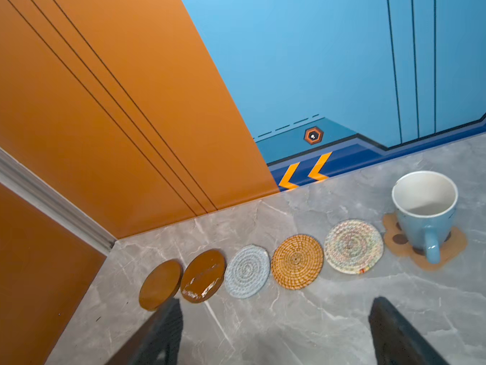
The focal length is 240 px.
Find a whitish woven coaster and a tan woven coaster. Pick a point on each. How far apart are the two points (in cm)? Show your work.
Whitish woven coaster: pixel (353, 247), depth ≈ 44.6 cm
Tan woven coaster: pixel (297, 261), depth ≈ 47.2 cm
Offset across the image ≈ 10.6 cm
Depth offset = 47.2 − 44.6 = 2.6 cm
Distance = √(offset across the image² + depth offset²) = √(10.6² + 2.6²) = 10.9 cm
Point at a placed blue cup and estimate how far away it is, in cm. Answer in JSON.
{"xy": [424, 216], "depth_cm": 32.1}
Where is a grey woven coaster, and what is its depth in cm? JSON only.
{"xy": [246, 276], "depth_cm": 49.0}
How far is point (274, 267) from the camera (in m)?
0.481
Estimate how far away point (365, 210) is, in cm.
49.8
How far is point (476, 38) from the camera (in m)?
0.435
